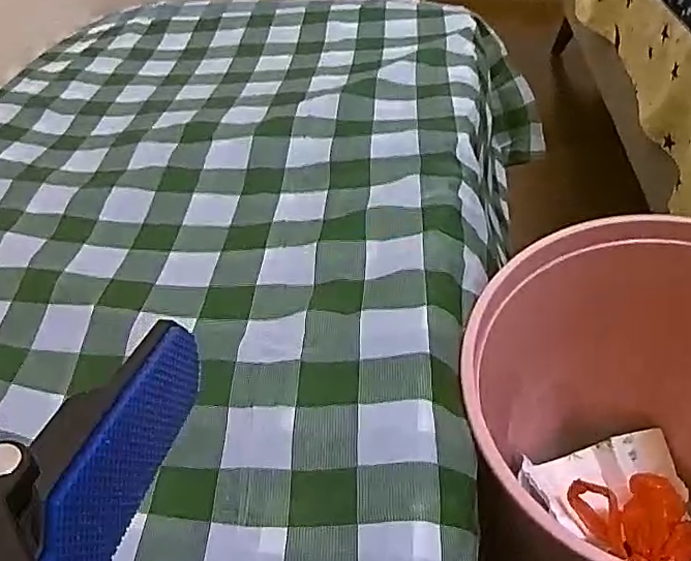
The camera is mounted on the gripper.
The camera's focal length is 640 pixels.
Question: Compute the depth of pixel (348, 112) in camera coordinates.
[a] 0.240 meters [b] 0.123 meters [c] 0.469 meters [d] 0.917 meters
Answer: c

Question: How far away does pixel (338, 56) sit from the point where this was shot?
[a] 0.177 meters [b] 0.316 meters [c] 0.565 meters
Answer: c

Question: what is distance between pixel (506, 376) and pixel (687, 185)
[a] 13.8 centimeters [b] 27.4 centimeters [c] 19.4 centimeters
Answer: b

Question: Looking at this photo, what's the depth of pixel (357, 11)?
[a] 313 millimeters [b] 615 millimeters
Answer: b

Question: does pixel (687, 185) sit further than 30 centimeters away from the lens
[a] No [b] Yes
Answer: b

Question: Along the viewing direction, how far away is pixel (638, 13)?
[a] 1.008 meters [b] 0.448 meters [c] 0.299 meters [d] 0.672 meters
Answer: d

